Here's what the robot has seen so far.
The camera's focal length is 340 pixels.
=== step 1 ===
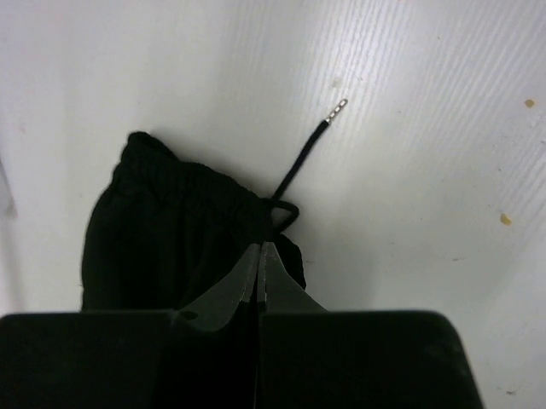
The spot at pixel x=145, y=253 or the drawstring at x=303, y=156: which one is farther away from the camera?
The spot at pixel x=145, y=253 is further away.
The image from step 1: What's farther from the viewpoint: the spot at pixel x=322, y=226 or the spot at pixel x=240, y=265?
The more distant is the spot at pixel x=322, y=226.
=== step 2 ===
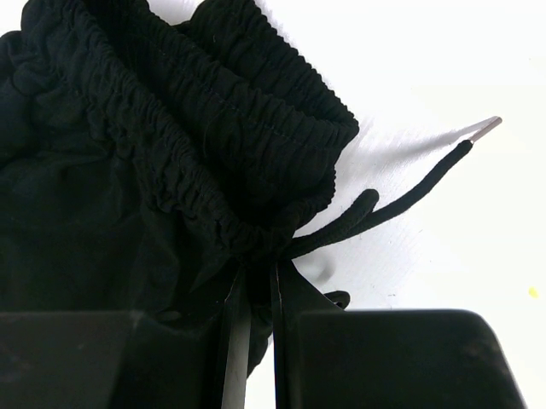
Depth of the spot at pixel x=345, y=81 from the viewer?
Approximately 0.155 m.
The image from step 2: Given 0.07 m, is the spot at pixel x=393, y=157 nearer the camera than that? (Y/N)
N
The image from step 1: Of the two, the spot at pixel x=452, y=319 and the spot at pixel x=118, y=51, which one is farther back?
the spot at pixel x=118, y=51
